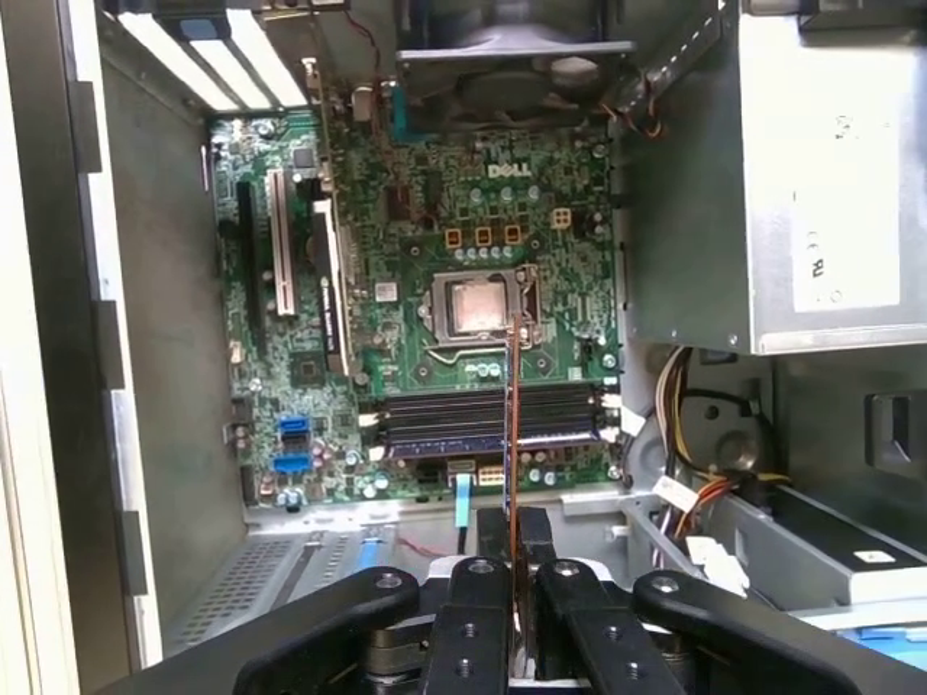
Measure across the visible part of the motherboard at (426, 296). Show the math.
Real size ≈ 24.4 cm
Endpoints: (225, 307), (614, 287)
Size in pixels = √((614 - 225)² + (307 - 287)²) = 390 px
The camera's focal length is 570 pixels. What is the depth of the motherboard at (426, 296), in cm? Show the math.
Distance = focal length · real size / size in pixels = 570 · 24.4 / 390 = 35.7 cm
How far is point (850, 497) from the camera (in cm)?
29.9
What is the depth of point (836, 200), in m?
0.22
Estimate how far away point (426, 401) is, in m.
0.36
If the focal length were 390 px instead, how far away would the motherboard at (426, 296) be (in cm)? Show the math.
Distance = focal length · real size / size in pixels = 390 · 24.4 / 390 = 24.4 cm
